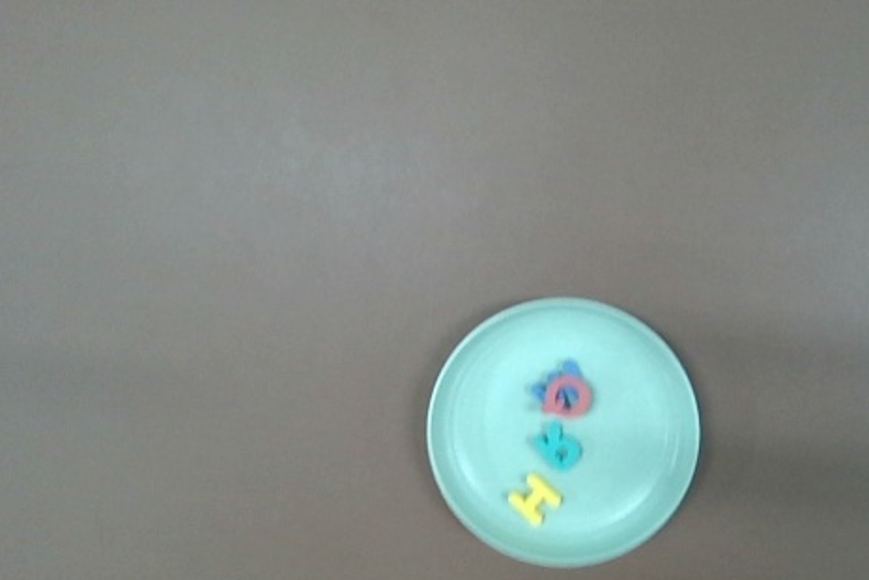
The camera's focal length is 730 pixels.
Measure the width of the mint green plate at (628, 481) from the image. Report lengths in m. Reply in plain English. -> About 0.200 meters.
